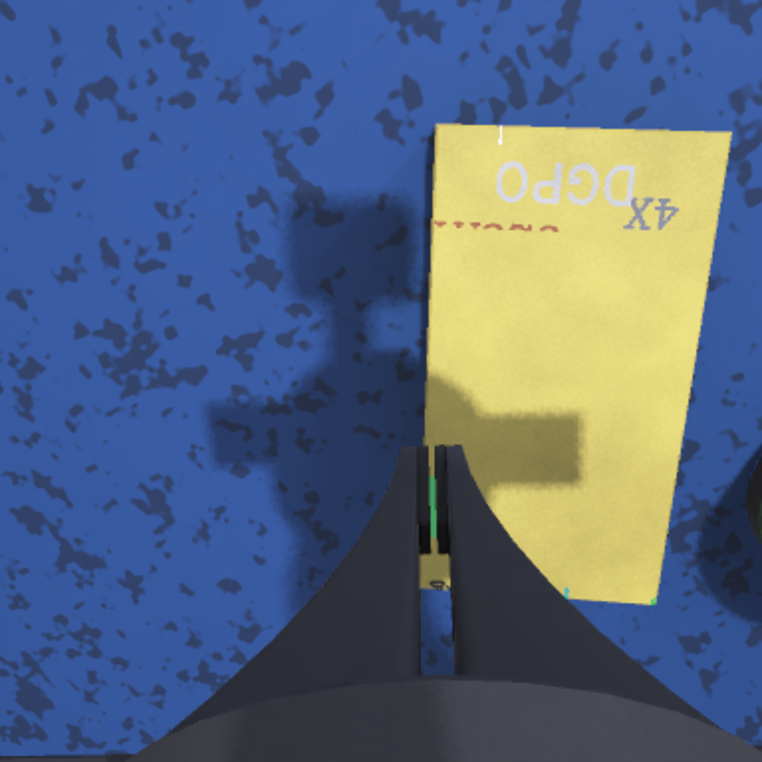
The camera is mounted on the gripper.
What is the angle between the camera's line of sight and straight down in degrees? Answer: 20°
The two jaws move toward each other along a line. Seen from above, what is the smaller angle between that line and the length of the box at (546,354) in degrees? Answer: 86°
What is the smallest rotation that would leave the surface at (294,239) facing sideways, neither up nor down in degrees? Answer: 90°
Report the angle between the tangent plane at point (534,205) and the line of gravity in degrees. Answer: 90°
